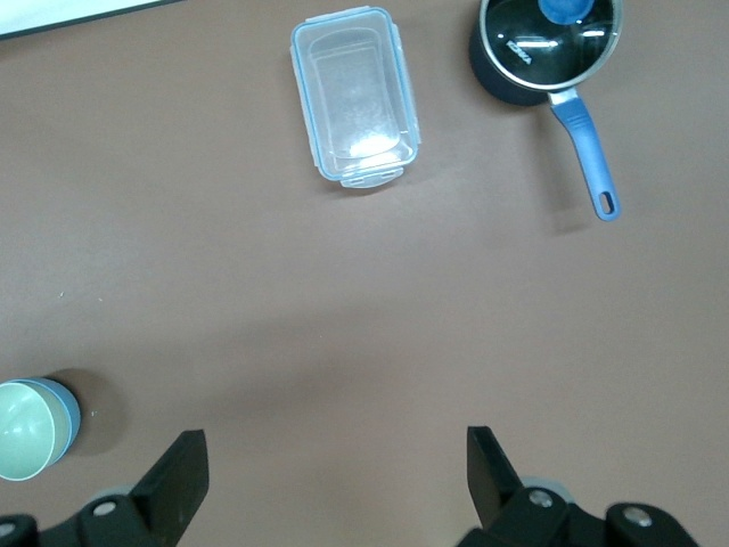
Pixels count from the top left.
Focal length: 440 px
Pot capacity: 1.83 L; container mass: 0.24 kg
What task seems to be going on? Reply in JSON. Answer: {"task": "unclear; possibly handling kitchenware on a table", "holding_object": false}
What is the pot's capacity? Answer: 1.83 L
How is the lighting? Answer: Fairly even, with soft shadows and some glare
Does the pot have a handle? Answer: Yes, the pot has a long handle.
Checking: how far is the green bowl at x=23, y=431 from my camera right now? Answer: about 62.8 cm
